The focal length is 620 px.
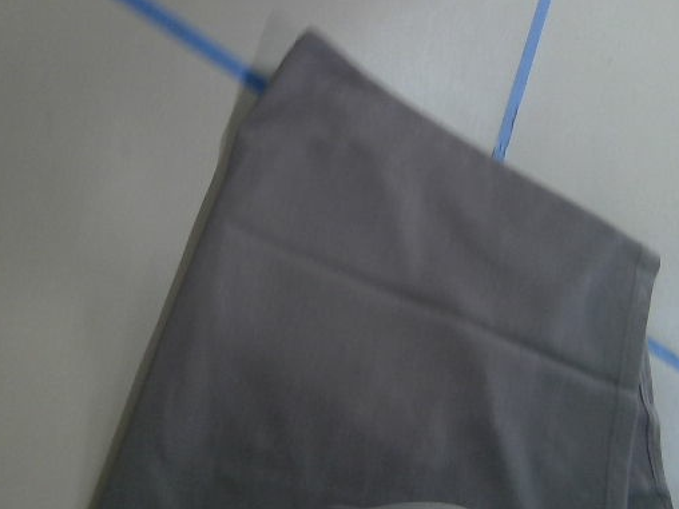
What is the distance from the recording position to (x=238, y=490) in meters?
0.283

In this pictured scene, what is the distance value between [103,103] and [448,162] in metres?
0.196

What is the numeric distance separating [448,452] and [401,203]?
140mm

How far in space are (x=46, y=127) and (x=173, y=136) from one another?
0.055 m

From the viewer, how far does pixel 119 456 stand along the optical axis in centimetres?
26.5

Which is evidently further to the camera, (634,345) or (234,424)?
(634,345)

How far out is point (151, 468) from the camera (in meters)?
0.268

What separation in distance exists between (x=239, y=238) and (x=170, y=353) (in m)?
0.064

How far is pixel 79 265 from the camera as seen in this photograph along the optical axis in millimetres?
273

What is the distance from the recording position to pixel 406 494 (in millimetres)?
324

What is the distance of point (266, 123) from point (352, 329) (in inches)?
4.56

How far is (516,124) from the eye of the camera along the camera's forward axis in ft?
1.359

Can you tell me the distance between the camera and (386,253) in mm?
342

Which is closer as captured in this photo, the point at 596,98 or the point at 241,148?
the point at 241,148

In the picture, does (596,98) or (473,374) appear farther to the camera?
(596,98)

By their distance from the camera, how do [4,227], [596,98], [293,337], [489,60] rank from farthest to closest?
[596,98] → [489,60] → [293,337] → [4,227]

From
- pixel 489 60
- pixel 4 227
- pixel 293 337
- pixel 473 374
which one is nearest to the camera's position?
pixel 4 227

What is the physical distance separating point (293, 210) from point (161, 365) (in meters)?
0.100

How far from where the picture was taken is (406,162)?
0.359 m

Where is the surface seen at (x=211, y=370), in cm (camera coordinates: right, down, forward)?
(-5.9, 5.3, 28.6)

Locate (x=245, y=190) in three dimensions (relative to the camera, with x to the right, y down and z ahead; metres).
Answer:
(-0.047, -0.032, 0.311)

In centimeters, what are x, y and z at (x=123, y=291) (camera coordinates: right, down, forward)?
(-9.7, 1.7, 28.0)

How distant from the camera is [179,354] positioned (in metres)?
0.282
